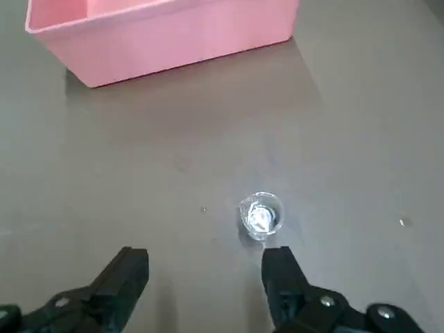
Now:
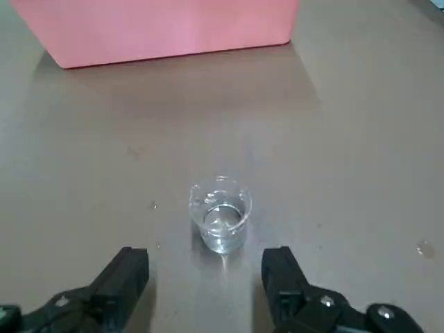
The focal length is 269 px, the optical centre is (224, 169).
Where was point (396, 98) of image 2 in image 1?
[387, 90]
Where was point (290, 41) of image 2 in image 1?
[291, 37]
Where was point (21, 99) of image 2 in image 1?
[65, 123]
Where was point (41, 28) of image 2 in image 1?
[72, 59]
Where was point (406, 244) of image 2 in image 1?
[393, 219]
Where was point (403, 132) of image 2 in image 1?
[392, 124]
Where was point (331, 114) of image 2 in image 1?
[333, 113]
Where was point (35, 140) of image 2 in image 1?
[91, 162]
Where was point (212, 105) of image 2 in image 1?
[233, 113]
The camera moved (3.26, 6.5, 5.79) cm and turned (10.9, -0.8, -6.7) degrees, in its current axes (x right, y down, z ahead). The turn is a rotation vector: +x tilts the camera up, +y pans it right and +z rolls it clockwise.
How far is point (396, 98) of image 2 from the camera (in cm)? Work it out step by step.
Same point in image 1: (387, 90)
Lens distortion: small
Corrected for the turn = (387, 90) rotated by (-10.9, 0.8, 6.7) degrees = (392, 162)
Parallax in y = 162 - 98 = 64 px
Pixels from centre = 162 - 169 = -7 px
Depth = (focal length * move down - pixels from centre * move ahead) / parallax = (269 * 6.5 - (-7) * 5.79) / 64 = (1748.5 - (-40.53)) / 64 = 1789.03 / 64 = 28.0 cm
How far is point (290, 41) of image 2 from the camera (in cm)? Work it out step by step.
Same point in image 1: (291, 37)
Lens distortion: small
Corrected for the turn = (291, 37) rotated by (-10.9, 0.8, 6.7) degrees = (302, 103)
Parallax in y = 103 - 41 = 62 px
Pixels from centre = 103 - 169 = -66 px
Depth = (focal length * move down - pixels from centre * move ahead) / parallax = (269 * 6.5 - (-66) * 5.79) / 62 = (1748.5 - (-382.14)) / 62 = 2130.64 / 62 = 34.4 cm
